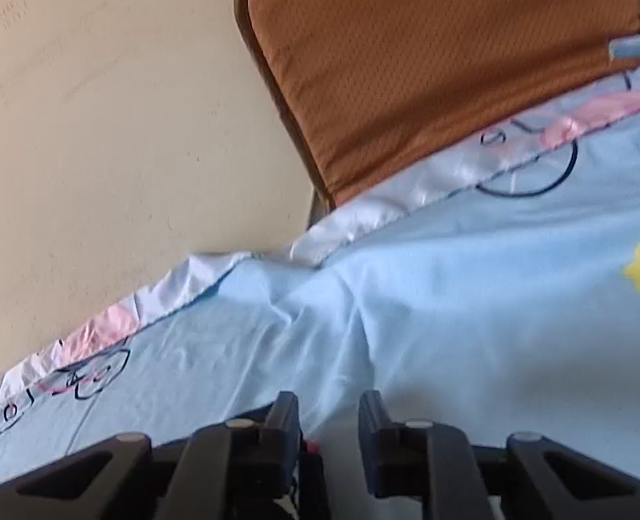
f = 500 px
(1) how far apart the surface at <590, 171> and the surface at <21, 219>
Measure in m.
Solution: 0.527
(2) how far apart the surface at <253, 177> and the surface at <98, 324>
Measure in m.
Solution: 0.239
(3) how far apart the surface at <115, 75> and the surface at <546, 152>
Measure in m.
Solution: 0.372
